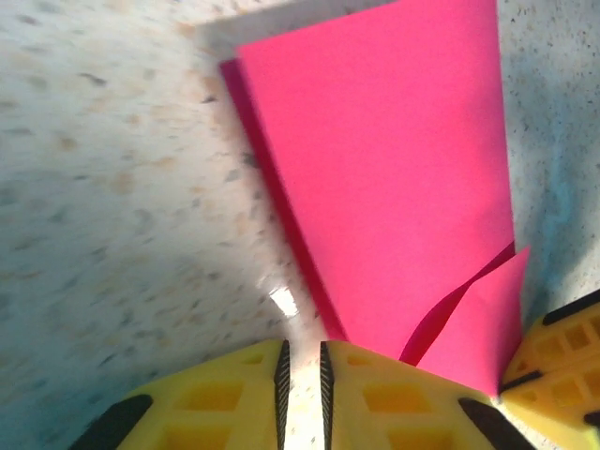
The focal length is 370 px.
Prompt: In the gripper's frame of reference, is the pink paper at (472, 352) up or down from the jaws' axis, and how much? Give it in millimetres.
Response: Down 40 mm.

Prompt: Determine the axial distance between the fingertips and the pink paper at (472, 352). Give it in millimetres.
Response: 42 mm.

